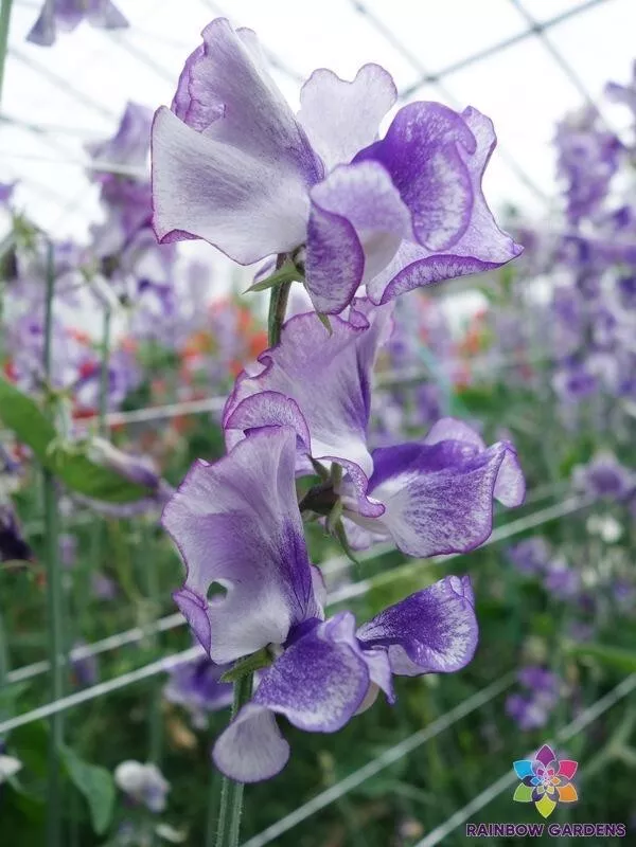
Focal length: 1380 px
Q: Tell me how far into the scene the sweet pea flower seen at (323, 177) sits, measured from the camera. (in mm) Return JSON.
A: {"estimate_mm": 195}
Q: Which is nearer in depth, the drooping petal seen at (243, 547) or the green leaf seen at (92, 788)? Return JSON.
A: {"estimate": "drooping petal"}
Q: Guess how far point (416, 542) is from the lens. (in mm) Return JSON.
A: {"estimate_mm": 200}
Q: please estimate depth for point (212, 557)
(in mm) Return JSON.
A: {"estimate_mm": 190}
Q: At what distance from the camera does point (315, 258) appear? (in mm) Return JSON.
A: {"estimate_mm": 184}
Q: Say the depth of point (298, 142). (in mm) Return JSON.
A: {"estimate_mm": 193}
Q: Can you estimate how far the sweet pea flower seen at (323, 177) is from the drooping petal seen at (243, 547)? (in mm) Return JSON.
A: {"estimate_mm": 53}
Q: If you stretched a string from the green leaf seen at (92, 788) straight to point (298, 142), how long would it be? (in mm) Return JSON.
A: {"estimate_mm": 166}
